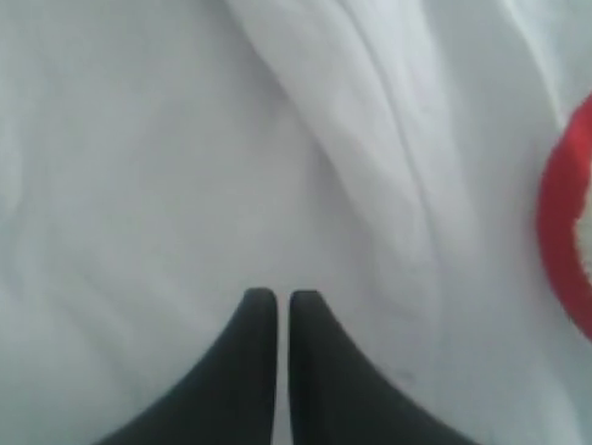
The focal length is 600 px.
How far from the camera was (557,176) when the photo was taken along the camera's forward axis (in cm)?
18.7

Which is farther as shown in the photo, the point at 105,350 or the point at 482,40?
the point at 482,40

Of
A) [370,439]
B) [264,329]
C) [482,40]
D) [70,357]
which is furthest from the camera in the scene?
[482,40]

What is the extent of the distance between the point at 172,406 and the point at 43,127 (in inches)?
4.18

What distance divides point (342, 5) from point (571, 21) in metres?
0.08

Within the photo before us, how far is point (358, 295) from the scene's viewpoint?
174mm

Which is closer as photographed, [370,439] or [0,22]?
[370,439]

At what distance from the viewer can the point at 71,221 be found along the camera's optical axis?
15.6 centimetres

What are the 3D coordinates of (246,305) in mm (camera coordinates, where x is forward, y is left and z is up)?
(115, 9, -16)

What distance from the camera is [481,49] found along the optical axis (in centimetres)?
19.7

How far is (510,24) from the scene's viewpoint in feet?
0.66

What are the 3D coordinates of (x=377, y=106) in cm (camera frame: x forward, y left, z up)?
(18.2, -2.5, 3.5)

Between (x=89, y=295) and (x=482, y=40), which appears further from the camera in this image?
(x=482, y=40)

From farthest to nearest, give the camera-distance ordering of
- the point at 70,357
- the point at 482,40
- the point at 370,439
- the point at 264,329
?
the point at 482,40, the point at 70,357, the point at 264,329, the point at 370,439

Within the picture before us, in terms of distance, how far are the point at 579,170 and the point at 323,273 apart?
0.283ft

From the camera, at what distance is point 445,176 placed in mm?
186

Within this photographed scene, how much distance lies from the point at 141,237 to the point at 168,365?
0.03 m

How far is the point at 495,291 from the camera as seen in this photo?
0.18 metres

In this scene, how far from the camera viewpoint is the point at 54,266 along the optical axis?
6.02 inches

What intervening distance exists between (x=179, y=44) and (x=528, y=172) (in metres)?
0.12

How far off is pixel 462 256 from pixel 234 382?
0.378ft

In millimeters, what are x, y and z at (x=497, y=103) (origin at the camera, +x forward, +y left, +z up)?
(194, -65, 39)

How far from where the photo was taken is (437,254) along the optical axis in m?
0.18
